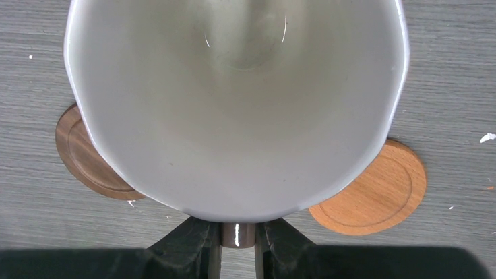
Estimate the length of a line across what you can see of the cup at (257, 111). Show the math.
Actual span ≈ 9.3 cm
Opposite edges: (80, 111), (394, 111)
Apparent span = 394 − 80 = 314 px
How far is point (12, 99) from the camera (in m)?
0.215
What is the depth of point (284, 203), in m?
0.099
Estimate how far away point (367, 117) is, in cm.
9.3
